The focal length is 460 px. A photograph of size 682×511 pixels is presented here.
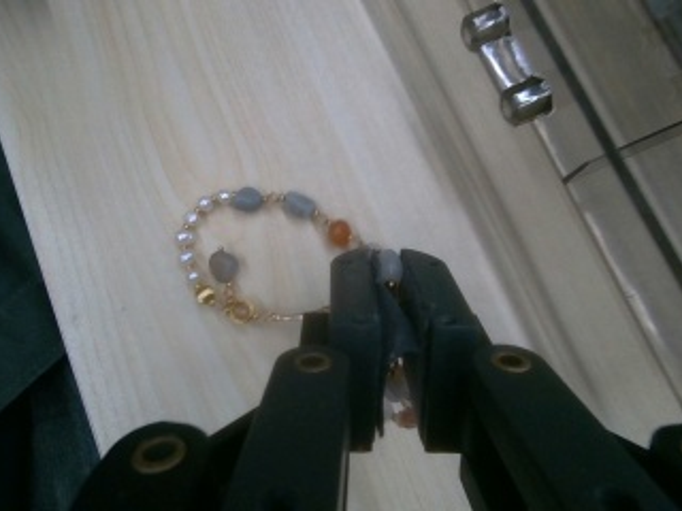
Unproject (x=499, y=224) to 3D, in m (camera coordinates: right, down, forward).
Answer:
(0.056, -0.011, 0.163)

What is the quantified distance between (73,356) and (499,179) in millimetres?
156

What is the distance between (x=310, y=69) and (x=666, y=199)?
139mm

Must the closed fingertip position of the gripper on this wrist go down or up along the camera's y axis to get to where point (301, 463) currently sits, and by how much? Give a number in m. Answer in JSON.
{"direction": "down", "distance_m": 0.017}

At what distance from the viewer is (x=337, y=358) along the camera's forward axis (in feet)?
0.234

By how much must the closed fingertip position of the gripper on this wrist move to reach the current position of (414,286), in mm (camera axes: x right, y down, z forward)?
(5, -1, -24)

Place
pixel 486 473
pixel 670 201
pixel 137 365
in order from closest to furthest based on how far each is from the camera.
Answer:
1. pixel 486 473
2. pixel 137 365
3. pixel 670 201

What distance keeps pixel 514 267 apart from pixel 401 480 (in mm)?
80

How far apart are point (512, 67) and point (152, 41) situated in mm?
127

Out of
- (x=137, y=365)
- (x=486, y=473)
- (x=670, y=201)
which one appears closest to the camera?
(x=486, y=473)

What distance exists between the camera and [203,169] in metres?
0.162

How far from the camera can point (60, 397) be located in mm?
220

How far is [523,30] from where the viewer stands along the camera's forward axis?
178mm

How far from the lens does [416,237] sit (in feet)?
0.528

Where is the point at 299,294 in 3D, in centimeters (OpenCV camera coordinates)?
(-1.4, 1.3, 15.5)

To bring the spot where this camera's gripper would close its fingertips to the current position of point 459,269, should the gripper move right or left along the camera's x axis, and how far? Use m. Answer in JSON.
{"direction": "right", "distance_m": 0.032}

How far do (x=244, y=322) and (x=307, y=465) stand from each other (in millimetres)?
105

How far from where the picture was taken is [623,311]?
160mm

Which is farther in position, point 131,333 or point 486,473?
point 131,333

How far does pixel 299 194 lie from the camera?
0.527 feet

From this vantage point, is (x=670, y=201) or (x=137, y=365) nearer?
(x=137, y=365)

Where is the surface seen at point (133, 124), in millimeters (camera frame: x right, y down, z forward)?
(-74, -47, 164)

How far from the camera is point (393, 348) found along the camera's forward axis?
0.280ft

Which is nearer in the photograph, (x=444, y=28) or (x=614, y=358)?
(x=614, y=358)

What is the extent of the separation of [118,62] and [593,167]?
0.584 ft

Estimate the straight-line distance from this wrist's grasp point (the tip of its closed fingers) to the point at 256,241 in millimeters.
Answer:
59

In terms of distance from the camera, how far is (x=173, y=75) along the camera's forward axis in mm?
168
